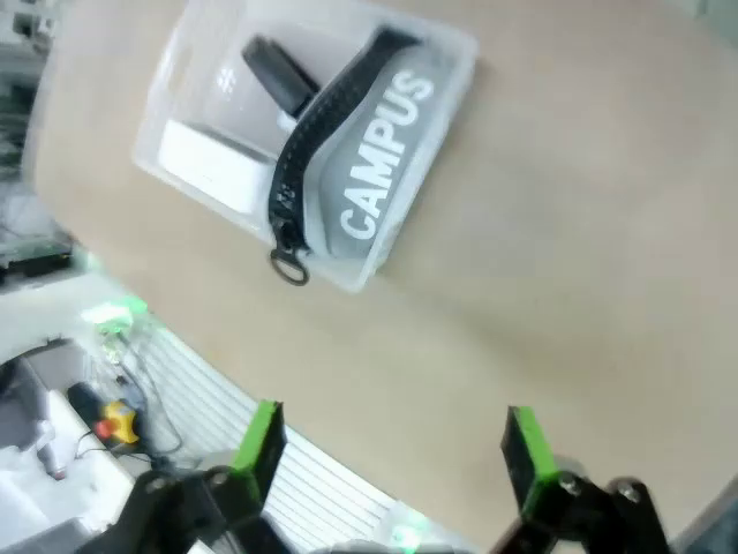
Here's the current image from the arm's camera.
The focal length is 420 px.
The distance between the camera and the pouch @ (386, 162) comes out to 0.336 meters.
The distance from the camera to the stapler @ (278, 69) is 0.351 meters.
Along the camera's viewing axis, the white box @ (209, 162) is 0.359 meters out.
The range from the camera to point (625, 322) is 0.314 meters.
